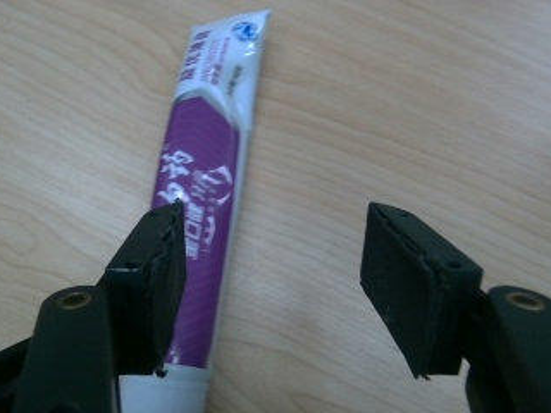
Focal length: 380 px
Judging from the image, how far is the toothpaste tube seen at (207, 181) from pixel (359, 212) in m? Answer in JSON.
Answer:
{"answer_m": 0.070}
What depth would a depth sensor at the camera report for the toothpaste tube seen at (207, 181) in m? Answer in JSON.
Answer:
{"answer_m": 0.149}
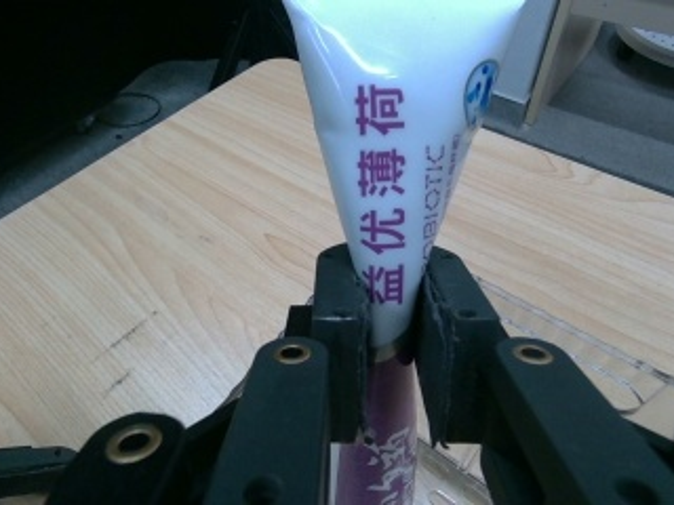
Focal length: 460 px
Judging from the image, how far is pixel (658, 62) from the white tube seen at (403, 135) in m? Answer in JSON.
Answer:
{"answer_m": 1.893}
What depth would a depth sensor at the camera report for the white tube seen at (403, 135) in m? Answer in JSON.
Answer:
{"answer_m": 0.073}
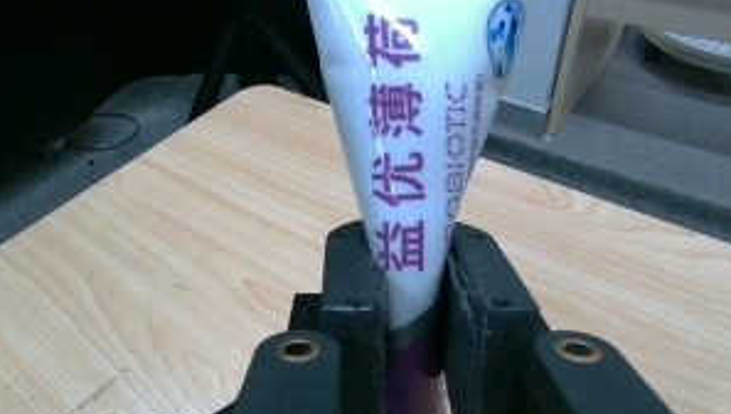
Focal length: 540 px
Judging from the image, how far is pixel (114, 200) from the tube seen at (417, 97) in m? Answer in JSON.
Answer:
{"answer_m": 0.352}
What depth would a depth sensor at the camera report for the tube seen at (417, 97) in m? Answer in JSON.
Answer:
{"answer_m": 0.076}
